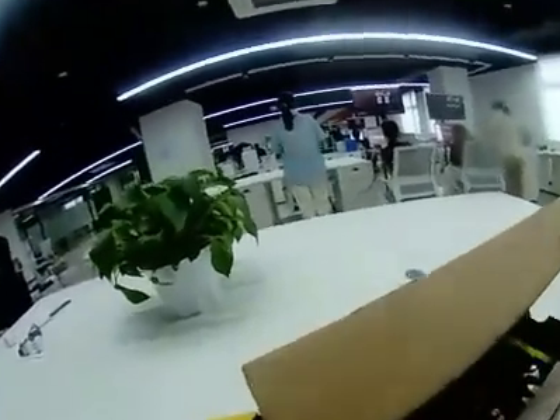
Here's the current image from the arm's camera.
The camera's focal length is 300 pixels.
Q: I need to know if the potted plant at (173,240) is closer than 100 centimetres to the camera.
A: Yes.
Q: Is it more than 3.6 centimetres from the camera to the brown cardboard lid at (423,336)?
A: Yes.
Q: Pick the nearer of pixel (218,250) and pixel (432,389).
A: Pixel (432,389).
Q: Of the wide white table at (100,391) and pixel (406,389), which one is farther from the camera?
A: The wide white table at (100,391).
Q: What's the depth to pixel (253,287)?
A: 64.4 centimetres.
